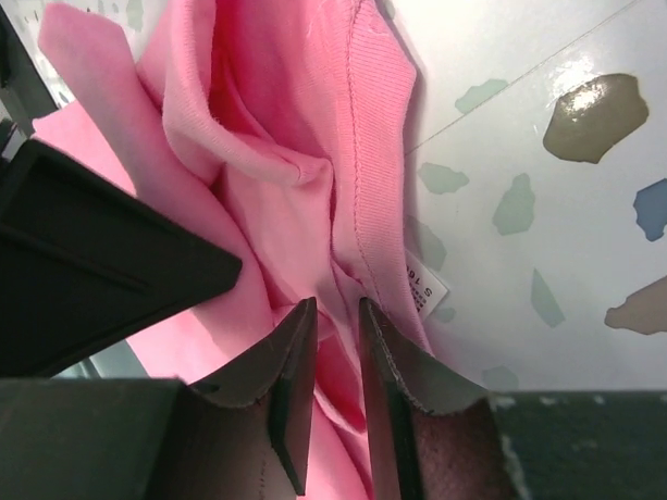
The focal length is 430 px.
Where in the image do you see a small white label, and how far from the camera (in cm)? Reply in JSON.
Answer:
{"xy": [423, 287], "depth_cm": 12.9}

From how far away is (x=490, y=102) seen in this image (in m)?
0.09

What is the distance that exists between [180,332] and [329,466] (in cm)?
11.2

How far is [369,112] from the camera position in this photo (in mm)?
112

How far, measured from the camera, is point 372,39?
10.3 centimetres

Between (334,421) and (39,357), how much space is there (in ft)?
0.35

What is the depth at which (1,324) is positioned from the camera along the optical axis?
0.367 ft

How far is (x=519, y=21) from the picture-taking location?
0.08 metres

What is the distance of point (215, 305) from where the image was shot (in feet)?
0.55

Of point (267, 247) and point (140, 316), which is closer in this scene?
point (140, 316)

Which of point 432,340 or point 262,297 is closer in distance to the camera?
point 432,340

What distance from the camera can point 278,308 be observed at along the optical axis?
17.9 cm

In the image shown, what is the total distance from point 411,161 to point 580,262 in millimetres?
48

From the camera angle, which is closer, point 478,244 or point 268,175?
point 478,244

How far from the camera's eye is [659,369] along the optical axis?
0.09 metres

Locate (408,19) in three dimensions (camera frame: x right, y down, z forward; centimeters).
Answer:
(1.7, -5.4, 9.9)

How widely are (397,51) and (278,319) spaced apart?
0.11m

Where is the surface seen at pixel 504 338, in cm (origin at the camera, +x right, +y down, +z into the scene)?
(4.7, 2.4, 11.5)
